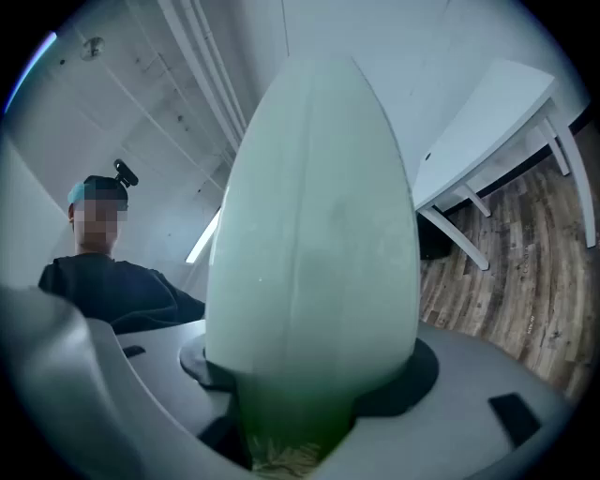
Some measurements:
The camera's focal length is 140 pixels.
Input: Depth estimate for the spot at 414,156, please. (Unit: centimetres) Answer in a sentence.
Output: The z-distance from the camera to the spot at 414,156 is 97.3 cm.
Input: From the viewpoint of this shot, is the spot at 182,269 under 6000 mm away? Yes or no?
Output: yes
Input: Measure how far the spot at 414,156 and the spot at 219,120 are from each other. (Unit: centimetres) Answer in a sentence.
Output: The straight-line distance between the spot at 414,156 and the spot at 219,120 is 203.8 cm.
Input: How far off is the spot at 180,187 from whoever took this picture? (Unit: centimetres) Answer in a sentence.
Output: Along the camera's viewing axis, the spot at 180,187 is 191.8 cm out.
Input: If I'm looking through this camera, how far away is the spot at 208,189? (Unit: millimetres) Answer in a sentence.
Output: The distance between the lens and the spot at 208,189 is 2419 mm.
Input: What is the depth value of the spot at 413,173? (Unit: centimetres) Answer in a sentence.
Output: The camera is separated from the spot at 413,173 by 113.1 cm.
